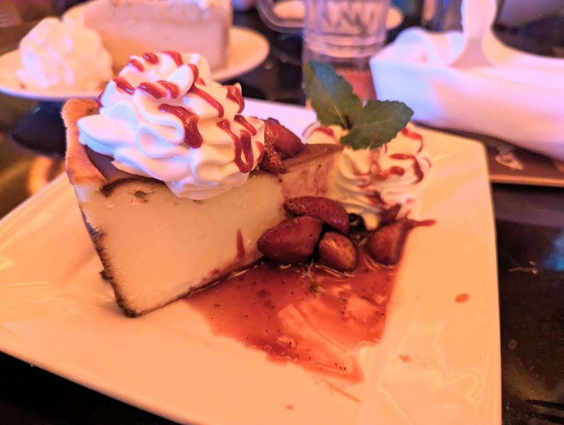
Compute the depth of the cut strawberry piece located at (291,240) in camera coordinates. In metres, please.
The cut strawberry piece located at (291,240) is at a depth of 0.245 m.
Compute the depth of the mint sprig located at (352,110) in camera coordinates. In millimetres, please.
Seen from the camera, the mint sprig located at (352,110) lies at a depth of 270 mm.
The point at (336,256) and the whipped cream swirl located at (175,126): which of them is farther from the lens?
Checking the point at (336,256) against the whipped cream swirl located at (175,126), the farther from the camera turns out to be the point at (336,256).
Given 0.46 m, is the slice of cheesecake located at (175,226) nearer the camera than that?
Yep.
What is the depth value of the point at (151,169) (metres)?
The camera is separated from the point at (151,169) by 0.208 m.
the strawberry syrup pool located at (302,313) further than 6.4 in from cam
Yep.
